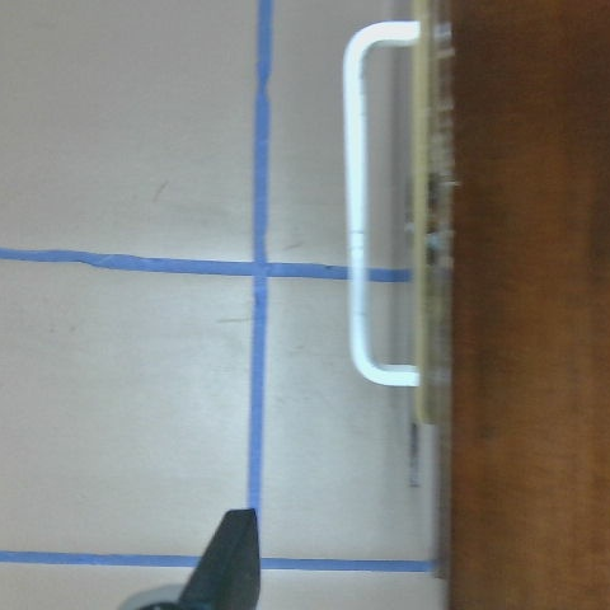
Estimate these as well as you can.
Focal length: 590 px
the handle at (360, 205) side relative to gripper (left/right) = left
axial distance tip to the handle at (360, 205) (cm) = 22
